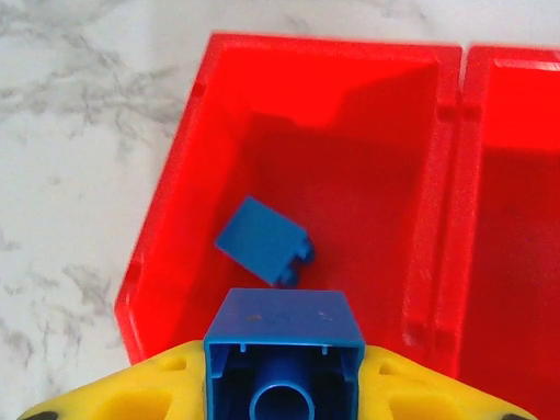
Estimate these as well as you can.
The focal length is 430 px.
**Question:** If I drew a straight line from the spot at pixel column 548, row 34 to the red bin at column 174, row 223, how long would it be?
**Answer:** The segment joining the spot at pixel column 548, row 34 and the red bin at column 174, row 223 has a length of 25.1 cm.

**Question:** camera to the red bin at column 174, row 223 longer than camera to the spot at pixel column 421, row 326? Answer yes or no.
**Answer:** yes

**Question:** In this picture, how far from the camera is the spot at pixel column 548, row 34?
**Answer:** The camera sees the spot at pixel column 548, row 34 at a depth of 26.2 cm.

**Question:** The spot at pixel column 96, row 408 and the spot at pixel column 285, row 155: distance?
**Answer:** The straight-line distance between the spot at pixel column 96, row 408 and the spot at pixel column 285, row 155 is 21.4 cm.

